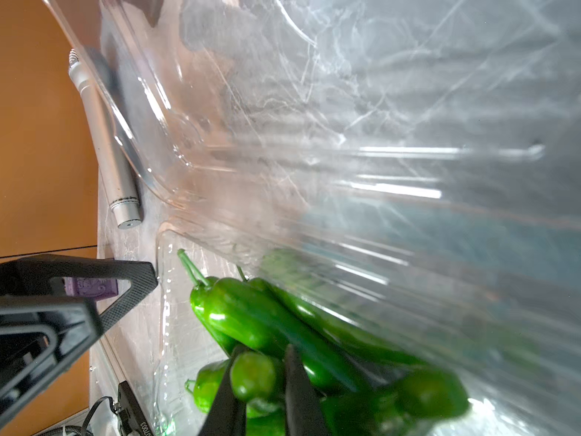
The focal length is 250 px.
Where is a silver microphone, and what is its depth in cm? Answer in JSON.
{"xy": [121, 190], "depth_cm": 28.7}
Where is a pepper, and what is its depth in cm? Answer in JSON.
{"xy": [241, 311], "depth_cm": 11.5}
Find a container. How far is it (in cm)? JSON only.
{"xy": [397, 140], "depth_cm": 10.4}
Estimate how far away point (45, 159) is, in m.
0.40
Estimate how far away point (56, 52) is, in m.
0.37
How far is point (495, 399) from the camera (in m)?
0.09
